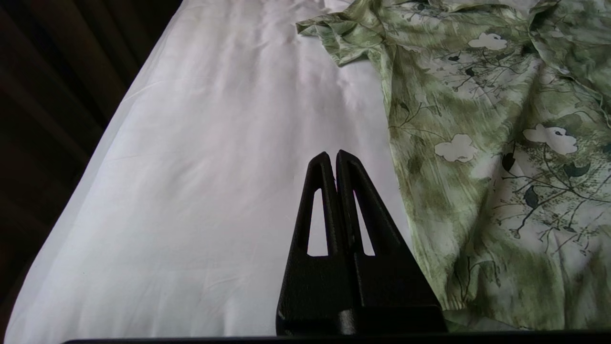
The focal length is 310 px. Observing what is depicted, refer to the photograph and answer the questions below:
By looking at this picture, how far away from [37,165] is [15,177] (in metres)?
0.071

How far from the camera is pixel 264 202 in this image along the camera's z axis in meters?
0.335

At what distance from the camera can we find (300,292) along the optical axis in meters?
0.076

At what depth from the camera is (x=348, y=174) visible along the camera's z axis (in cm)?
11.9

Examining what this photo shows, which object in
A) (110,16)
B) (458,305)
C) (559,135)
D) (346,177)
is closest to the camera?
(346,177)

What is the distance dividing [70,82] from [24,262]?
60.9 cm

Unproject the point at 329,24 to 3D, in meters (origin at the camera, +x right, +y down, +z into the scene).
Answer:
(0.039, -0.265, 0.537)

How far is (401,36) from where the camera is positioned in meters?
0.519

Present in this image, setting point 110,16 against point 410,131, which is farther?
point 110,16

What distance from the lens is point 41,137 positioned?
0.976 metres

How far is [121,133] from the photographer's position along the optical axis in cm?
39.4

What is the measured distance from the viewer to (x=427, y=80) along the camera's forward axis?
16.77 inches

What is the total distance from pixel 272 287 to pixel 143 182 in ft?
0.652

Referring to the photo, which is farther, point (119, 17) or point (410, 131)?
point (119, 17)

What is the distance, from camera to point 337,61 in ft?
1.586

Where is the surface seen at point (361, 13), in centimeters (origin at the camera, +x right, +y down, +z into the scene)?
(10.2, -30.4, 57.5)

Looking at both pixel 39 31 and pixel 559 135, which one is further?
pixel 39 31

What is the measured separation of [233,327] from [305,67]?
37.5 centimetres

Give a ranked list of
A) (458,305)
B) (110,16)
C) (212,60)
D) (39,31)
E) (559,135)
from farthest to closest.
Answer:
(110,16)
(39,31)
(212,60)
(559,135)
(458,305)

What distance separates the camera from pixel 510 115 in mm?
351

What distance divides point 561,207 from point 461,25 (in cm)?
35.7

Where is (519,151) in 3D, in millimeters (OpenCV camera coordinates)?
(228, -28, 331)

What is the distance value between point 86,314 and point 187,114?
0.841 ft
